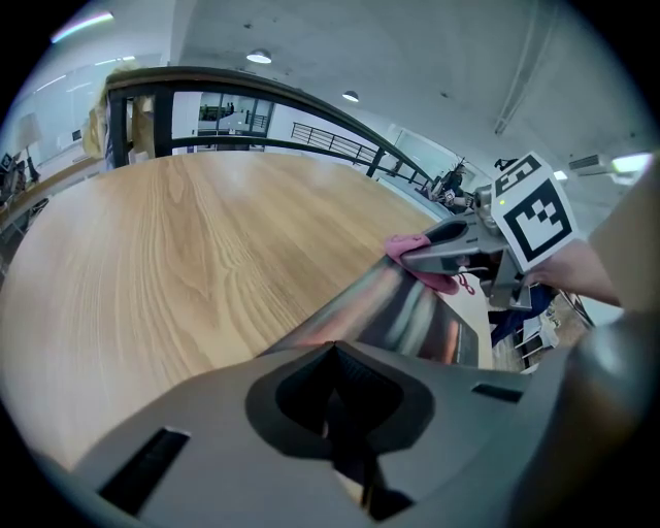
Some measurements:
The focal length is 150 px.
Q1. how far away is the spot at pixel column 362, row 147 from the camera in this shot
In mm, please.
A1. 4448 mm

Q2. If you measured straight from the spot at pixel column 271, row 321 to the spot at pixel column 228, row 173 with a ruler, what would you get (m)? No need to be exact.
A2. 0.31 m

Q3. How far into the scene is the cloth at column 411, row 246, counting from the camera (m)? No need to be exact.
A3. 0.18 m

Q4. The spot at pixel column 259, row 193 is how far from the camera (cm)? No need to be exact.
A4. 23 cm

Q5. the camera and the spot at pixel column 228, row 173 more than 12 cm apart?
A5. yes

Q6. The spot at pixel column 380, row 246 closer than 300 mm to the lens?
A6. yes

